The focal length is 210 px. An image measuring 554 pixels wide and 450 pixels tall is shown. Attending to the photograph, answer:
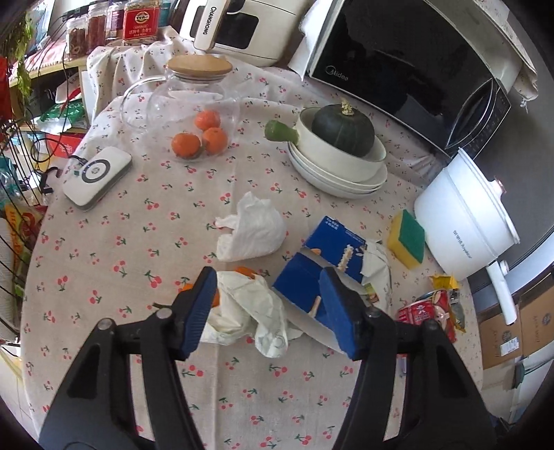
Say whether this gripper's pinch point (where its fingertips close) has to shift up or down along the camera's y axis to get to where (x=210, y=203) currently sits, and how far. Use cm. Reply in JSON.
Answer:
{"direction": "up", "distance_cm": 5.2}

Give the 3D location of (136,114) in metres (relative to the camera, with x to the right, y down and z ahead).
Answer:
(-0.232, -0.184, 0.292)

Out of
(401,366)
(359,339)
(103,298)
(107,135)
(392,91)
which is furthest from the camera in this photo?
(392,91)

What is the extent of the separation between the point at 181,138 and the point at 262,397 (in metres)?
0.300

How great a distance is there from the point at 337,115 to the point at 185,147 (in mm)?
212

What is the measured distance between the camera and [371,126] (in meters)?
0.274

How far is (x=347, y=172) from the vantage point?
0.869ft

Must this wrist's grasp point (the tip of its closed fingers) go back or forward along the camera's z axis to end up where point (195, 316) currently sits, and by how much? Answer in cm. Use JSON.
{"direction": "back", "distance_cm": 6.0}

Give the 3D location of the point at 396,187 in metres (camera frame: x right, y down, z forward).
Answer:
(0.277, -0.067, 0.398)

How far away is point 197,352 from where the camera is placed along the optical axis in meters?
0.147

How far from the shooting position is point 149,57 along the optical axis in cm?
27.3

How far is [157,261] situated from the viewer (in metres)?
0.181

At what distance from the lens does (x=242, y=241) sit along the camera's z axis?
6.96 inches

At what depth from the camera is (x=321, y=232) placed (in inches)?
9.26

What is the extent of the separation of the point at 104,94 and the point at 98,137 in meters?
0.176

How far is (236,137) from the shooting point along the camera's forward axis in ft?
1.057

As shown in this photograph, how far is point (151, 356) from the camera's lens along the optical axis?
0.045m

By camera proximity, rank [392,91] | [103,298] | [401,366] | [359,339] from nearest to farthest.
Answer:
1. [359,339]
2. [103,298]
3. [401,366]
4. [392,91]

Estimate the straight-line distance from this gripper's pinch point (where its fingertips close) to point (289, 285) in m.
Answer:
0.066

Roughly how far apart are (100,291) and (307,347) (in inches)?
8.09

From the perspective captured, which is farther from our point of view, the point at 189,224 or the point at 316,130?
the point at 316,130

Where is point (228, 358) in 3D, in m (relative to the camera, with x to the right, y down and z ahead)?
(-0.034, 0.121, 0.152)

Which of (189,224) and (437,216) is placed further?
(437,216)

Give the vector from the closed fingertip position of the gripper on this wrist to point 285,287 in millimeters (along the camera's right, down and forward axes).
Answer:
(16, 28, 54)

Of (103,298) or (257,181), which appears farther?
(257,181)

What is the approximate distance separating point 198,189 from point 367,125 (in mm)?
254

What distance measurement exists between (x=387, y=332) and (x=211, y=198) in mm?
224
